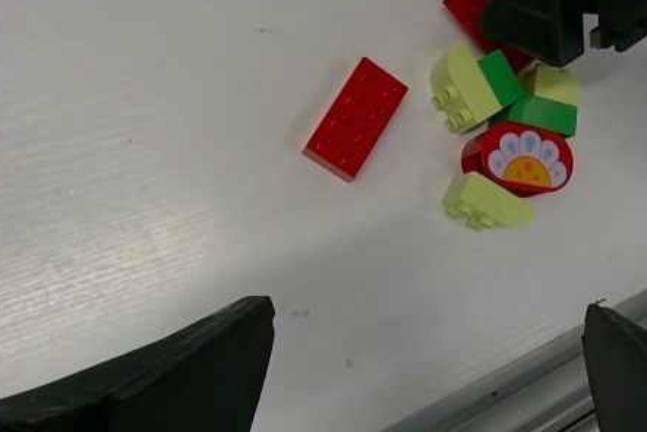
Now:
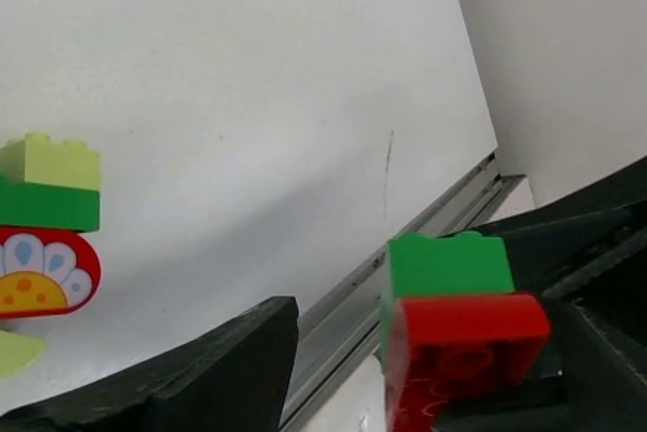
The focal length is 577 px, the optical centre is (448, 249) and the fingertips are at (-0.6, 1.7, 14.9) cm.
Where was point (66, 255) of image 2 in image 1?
[553, 150]
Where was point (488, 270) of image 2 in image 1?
out of view
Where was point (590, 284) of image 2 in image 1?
out of view
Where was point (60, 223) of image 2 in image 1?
[552, 127]
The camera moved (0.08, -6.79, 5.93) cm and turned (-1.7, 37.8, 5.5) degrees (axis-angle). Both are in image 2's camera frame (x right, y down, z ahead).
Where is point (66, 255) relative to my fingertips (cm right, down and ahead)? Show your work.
In image 1: (553, 150)
Lens distortion: small
Without the rotation = (553, 150) rotated by (1.7, -37.8, -5.5) degrees = (135, 129)
Parallax in y = 129 − 255 = -126 px
Pixels from centre = 129 − 249 = -120 px
Depth = (focal length × move down − pixels from centre × move ahead) / parallax = (577 × (-6.79) − (-120) × 5.93) / (-126) = (-3917.83 − (-711.6)) / (-126) = -3206.23 / (-126) = 25.4 cm
Right of the camera ≈ -17.0 cm
Down from the camera ≈ 0.3 cm
Offset = (right, down, depth) − fingertips = (-17.0, 0.3, 25.4) − (-0.6, 1.7, 14.9) = (-16.4, -1.4, 10.5) cm
Would the fingertips close on that exact spot? no
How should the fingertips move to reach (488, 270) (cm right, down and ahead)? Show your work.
In image 1: out of view, so can't triangulate
Depth ≈ 15.1 cm
Right of the camera = (x − centre x) × depth / focal length = (488 − 448) × 15.1 / 577 = 1.0 cm
Down from the camera = (y − centre y) × depth / focal length = (270 − 249) × 15.1 / 577 = 0.5 cm
Offset = (right, down, depth) − fingertips = (1.0, 0.5, 15.1) − (-0.6, 1.7, 14.9) = (1.6, -1.2, 0.2) cm
Would the fingertips close on that exact spot? maybe
